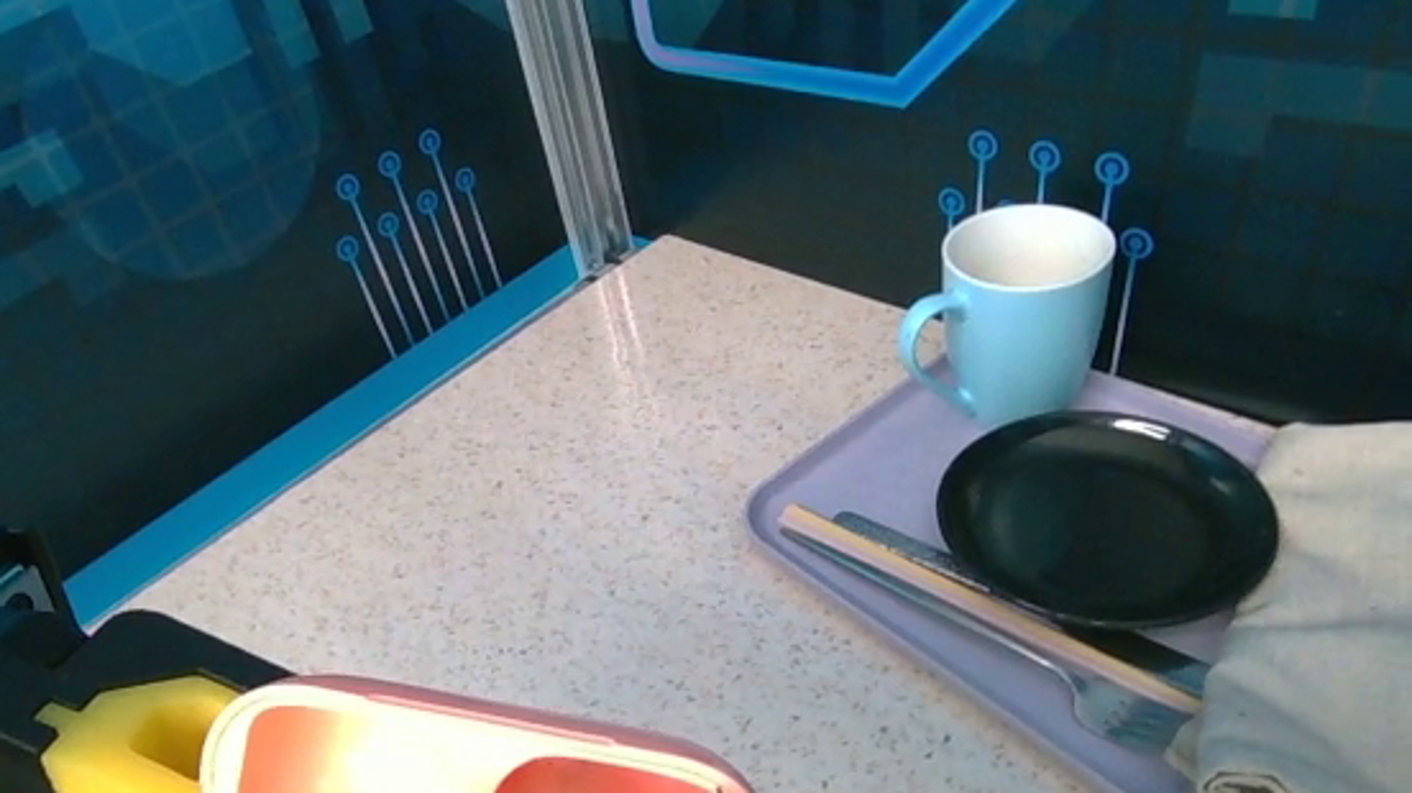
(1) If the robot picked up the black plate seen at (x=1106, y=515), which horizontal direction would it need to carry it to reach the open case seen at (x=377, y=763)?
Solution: left
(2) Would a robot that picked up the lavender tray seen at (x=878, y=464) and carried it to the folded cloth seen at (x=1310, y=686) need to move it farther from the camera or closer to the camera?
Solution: closer
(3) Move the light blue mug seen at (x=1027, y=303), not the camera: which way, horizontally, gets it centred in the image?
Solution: left
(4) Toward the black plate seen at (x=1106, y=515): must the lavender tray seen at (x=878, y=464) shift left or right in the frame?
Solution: right
